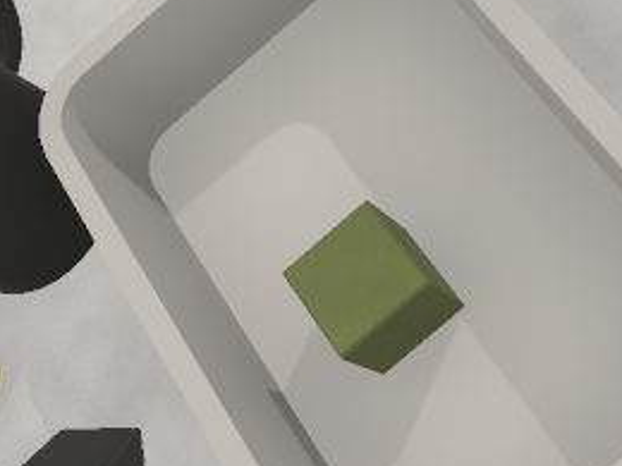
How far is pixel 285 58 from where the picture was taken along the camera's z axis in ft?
1.085

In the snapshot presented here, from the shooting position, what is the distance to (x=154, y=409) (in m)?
0.320

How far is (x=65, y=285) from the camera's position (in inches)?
13.72

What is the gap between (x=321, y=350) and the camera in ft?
0.971

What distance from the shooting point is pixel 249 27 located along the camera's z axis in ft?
1.071

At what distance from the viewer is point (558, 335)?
0.265 metres

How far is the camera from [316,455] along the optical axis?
0.932 feet

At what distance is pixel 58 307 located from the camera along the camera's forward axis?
13.68 inches

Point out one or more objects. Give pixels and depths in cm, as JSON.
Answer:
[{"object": "tray", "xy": [479, 173], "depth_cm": 28.9}, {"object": "cube", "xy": [372, 290], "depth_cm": 25.9}]
